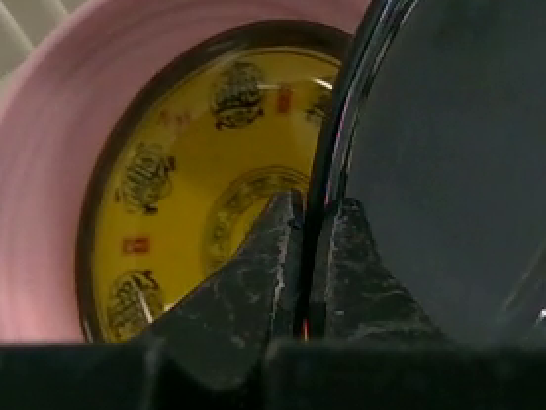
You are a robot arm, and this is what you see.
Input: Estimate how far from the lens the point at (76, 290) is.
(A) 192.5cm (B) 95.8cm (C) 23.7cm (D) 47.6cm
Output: C
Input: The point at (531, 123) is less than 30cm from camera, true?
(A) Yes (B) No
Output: A
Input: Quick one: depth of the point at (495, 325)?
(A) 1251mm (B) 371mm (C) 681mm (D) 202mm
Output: D
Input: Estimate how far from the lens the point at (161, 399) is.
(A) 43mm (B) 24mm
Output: A
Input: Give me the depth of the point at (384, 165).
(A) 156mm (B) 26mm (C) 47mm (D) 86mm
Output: A
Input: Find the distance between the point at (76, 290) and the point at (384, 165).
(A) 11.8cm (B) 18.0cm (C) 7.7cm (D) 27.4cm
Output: A
